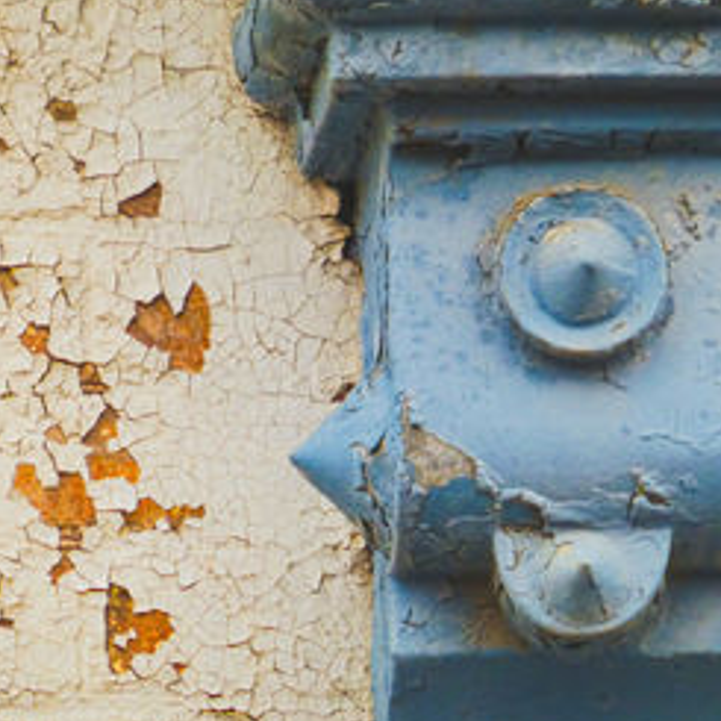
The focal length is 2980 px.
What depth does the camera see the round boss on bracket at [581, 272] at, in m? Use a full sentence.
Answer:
The round boss on bracket at [581, 272] sits 1.48 m from the camera.
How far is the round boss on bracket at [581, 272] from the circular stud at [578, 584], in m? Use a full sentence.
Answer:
The segment joining the round boss on bracket at [581, 272] and the circular stud at [578, 584] has a length of 0.15 m.
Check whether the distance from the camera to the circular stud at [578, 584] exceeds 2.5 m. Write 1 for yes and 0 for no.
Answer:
0
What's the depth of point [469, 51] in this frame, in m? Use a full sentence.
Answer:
The range from the camera to point [469, 51] is 1.49 m.
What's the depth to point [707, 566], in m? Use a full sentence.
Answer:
Point [707, 566] lies at roughly 1.52 m from the camera.
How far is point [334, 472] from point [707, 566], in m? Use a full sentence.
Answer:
distance from point [334, 472] to point [707, 566] is roughly 0.20 m
